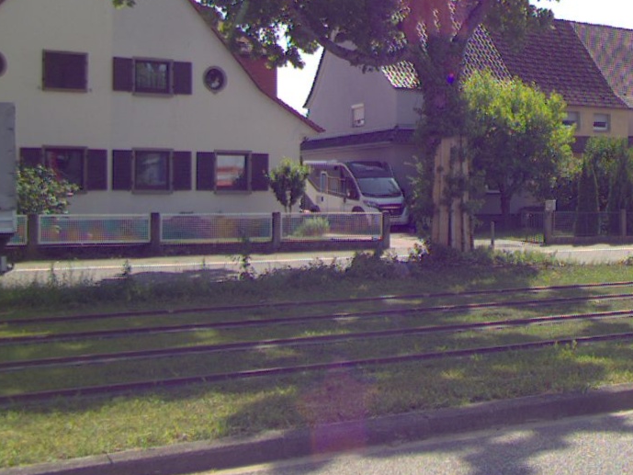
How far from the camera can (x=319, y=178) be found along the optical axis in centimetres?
3713

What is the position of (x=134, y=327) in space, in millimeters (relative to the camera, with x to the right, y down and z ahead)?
(-1947, 935, 10277)

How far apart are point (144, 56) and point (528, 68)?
19.9 metres

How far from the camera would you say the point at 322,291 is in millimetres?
13514

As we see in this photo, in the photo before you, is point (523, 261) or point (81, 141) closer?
point (523, 261)

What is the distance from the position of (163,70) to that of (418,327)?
2104cm

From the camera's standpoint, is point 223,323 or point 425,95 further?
point 425,95

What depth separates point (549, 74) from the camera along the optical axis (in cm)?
4194

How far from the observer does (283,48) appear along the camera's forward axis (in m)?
23.0

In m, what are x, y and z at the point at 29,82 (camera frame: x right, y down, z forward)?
(-8.32, -4.42, 27.53)

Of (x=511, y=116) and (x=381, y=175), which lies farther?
(x=381, y=175)

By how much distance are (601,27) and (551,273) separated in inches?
1381

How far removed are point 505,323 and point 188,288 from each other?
201 inches

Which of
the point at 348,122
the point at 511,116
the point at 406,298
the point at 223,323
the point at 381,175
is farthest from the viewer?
the point at 348,122

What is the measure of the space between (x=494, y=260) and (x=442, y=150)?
2.43 meters

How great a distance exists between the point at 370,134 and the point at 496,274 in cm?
2292

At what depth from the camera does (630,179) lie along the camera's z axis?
29.7m

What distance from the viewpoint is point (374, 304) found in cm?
1176

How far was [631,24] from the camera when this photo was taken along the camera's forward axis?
48040mm

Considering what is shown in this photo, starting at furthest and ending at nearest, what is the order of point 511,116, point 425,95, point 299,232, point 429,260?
point 511,116 > point 299,232 > point 425,95 > point 429,260

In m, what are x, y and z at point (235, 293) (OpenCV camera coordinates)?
(-1.13, 0.76, 13.29)

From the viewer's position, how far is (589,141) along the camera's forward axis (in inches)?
1330

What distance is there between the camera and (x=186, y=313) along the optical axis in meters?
11.4
